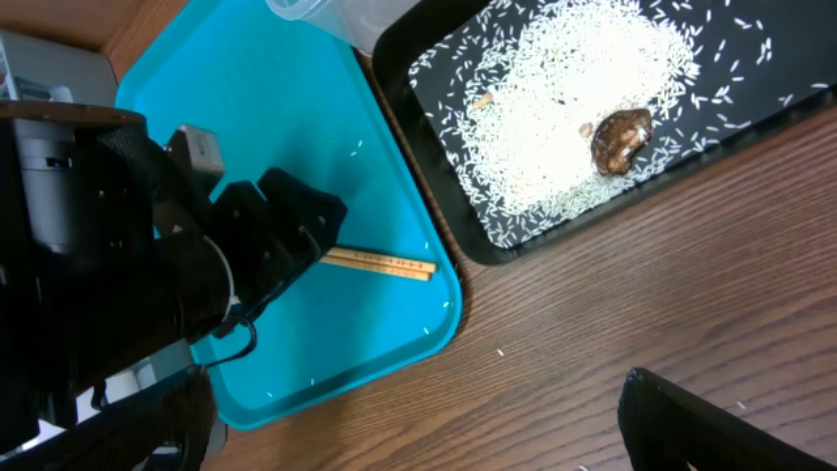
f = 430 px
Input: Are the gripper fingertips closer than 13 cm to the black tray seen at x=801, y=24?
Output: no
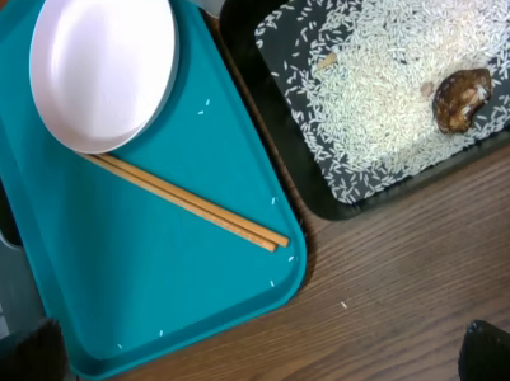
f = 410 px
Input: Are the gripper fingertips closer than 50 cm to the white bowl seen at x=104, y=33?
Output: yes
